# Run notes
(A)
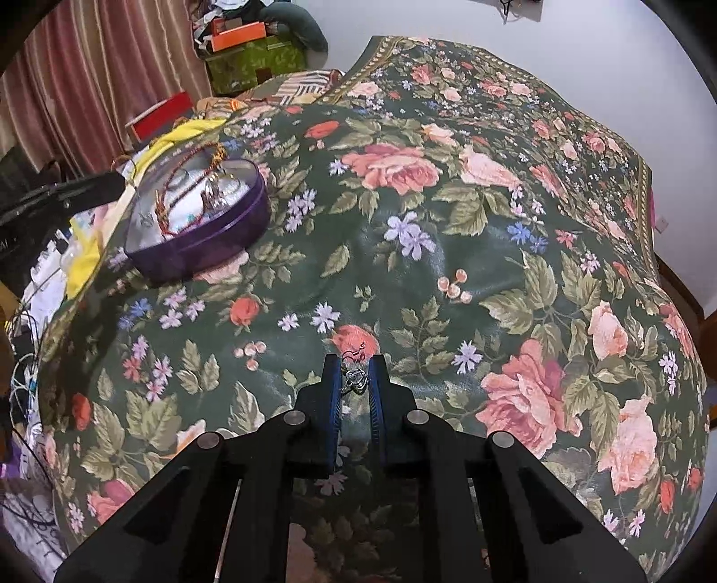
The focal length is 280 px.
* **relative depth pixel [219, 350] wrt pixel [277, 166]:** -63 mm
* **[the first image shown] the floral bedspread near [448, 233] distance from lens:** 136 mm
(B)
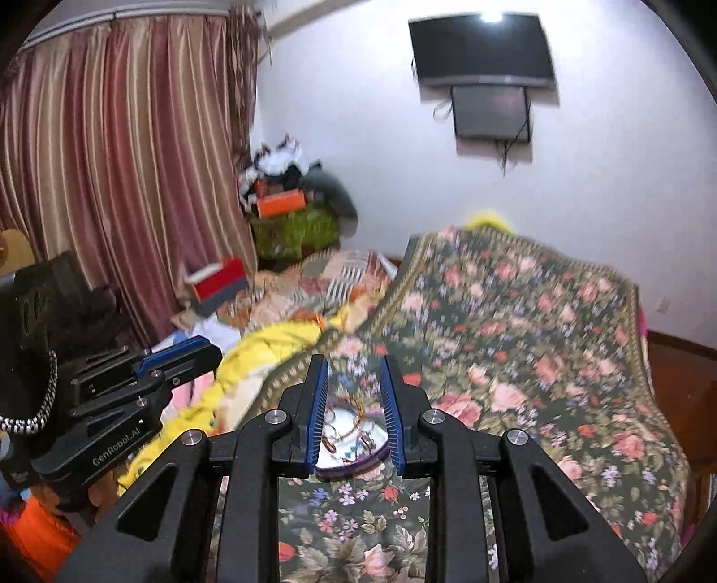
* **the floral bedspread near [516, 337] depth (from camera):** 440 mm
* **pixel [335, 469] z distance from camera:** 253 mm
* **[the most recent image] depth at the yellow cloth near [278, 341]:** 571 mm
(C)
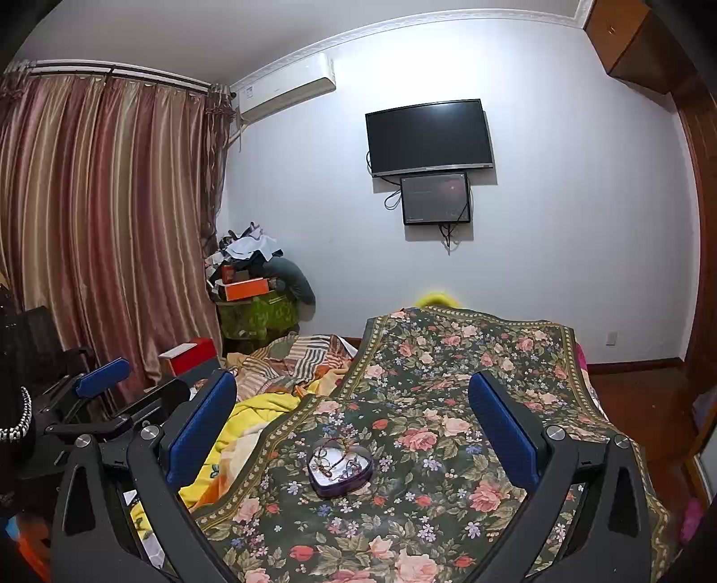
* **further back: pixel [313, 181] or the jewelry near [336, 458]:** pixel [313, 181]
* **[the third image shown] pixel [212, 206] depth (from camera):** 2002 mm
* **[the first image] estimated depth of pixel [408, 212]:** 142 mm
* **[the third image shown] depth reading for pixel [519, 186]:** 1273 mm
